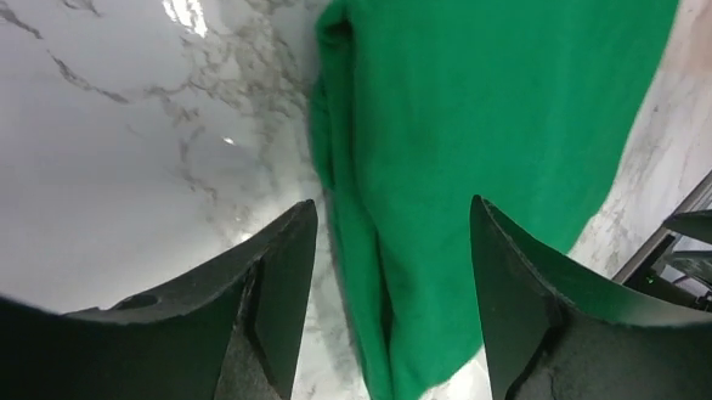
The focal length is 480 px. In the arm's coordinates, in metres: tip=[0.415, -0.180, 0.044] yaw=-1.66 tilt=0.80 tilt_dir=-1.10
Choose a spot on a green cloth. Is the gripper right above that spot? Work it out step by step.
Green cloth: at (490, 72)
Going straight down, the gripper lands at: (372, 195)
Gap right in the image ≈ 0.056 m
Gap up in the image ≈ 0.029 m
Image right, in the arm's axes = (cos(yaw), sin(yaw)) = (cos(-1.66), sin(-1.66)) = (-0.089, -0.996)
Image up, in the arm's axes = (-sin(yaw), cos(yaw)) = (0.996, -0.089)
Move = gap right * image right + gap up * image up = 0.056 * (-0.089, -0.996) + 0.029 * (0.996, -0.089) = (0.024, -0.058) m
Target = tip + move = (0.415, -0.180) + (0.024, -0.058) = (0.439, -0.238) m
Length of the move = sqrt(0.024^2 + (-0.058)^2) = 0.063 m
Lined up (within 0.02 m)? 0.063 >= 0.02, so no
